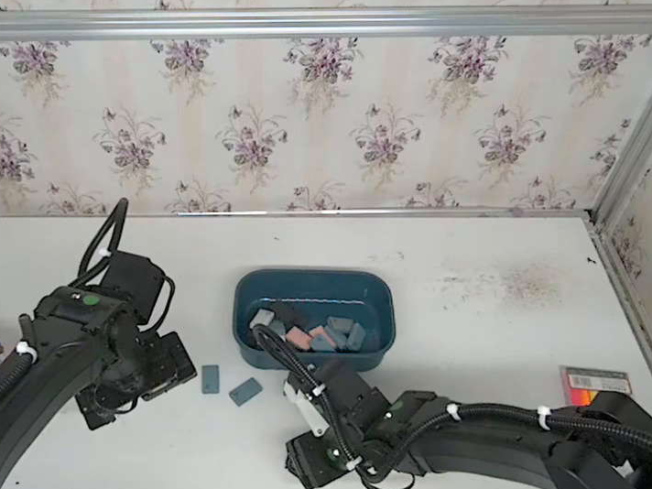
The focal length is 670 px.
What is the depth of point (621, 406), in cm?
51.4
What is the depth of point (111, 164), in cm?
117.4
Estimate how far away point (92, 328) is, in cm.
58.6
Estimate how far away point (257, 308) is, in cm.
106.4
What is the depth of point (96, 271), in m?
0.70
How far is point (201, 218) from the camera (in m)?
1.25
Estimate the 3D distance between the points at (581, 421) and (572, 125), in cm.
75.8
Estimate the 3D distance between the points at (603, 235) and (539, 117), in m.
0.30
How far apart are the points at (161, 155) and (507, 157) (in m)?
0.61
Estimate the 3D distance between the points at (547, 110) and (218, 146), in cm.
55.2
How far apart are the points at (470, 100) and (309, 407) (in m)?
0.64
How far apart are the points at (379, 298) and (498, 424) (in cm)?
47.3
